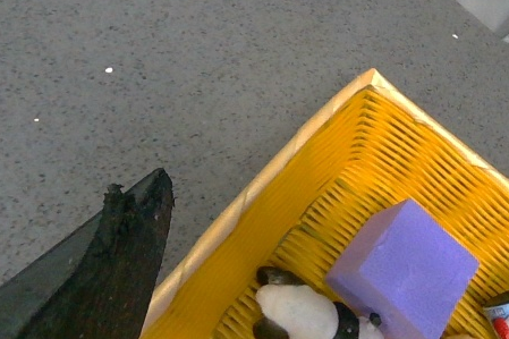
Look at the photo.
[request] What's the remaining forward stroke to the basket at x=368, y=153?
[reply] About 7.7 inches.
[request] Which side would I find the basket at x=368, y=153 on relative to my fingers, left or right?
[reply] Right.
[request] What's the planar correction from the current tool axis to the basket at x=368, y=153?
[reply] Right by 1.2 inches, then down by 5.3 inches.
